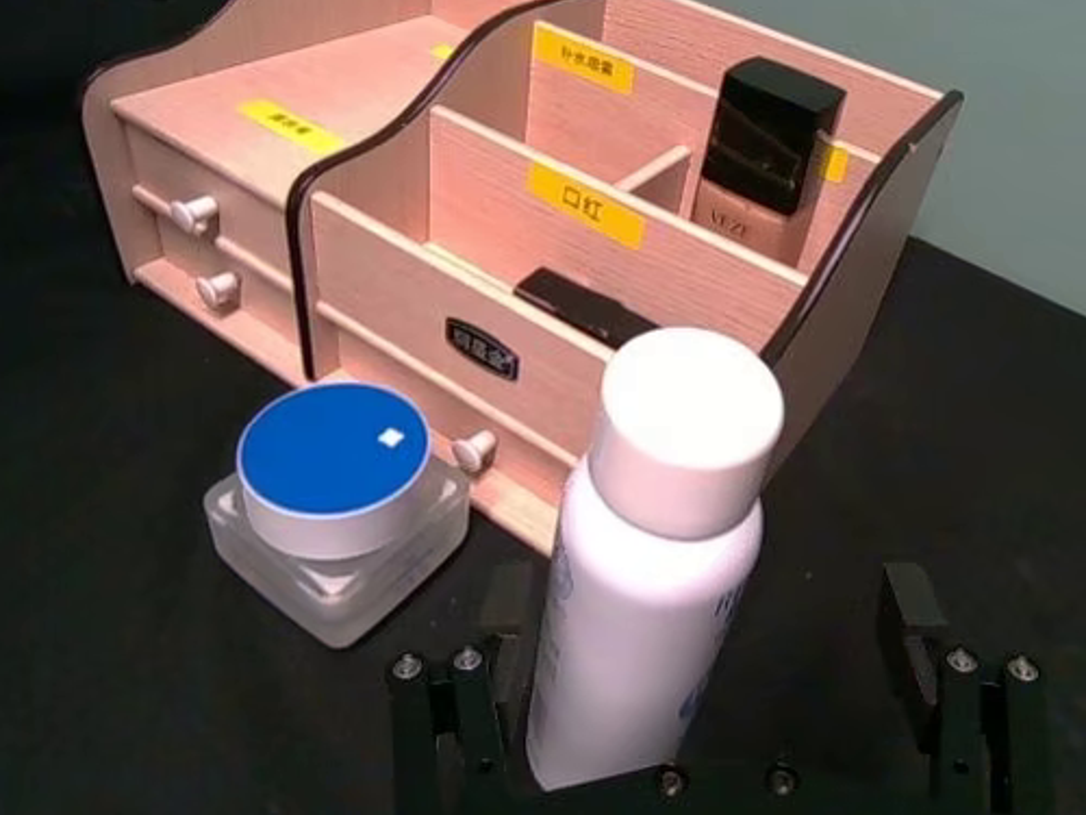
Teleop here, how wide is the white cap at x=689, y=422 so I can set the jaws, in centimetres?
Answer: Probably around 3.2 cm.
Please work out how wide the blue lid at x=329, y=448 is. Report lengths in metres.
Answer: Maybe 0.052 m.
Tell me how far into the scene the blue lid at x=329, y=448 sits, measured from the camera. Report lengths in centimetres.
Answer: Approximately 24.8 cm.
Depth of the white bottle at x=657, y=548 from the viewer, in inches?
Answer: Roughly 6.4 in.
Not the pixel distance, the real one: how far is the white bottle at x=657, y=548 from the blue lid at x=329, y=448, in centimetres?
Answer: Roughly 12.9 cm in a straight line.
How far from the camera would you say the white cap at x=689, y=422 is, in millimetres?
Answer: The camera is 154 mm from the white cap at x=689, y=422.
